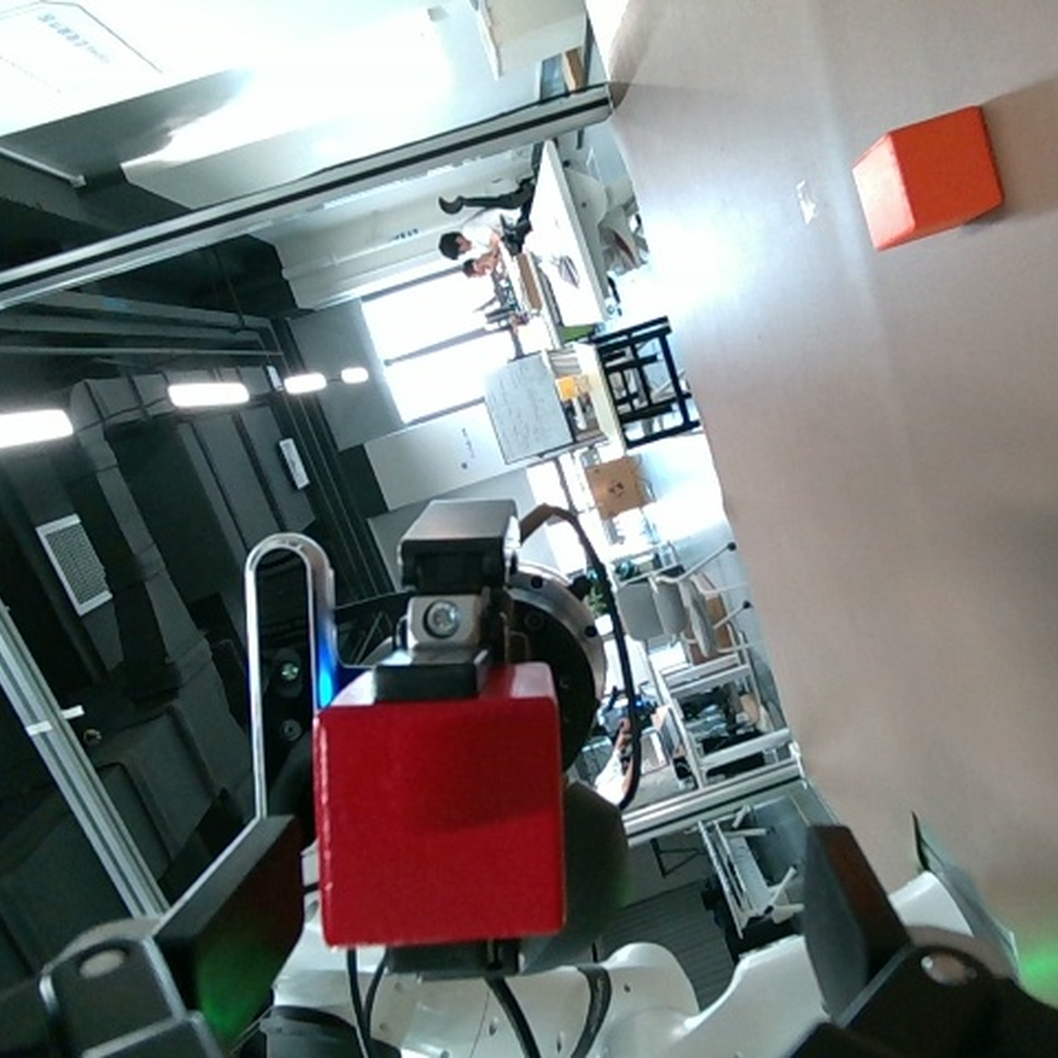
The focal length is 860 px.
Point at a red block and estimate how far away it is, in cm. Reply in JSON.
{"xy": [929, 177], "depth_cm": 40.7}
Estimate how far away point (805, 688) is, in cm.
122.3
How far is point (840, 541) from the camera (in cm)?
84.9
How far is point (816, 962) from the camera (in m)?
0.139
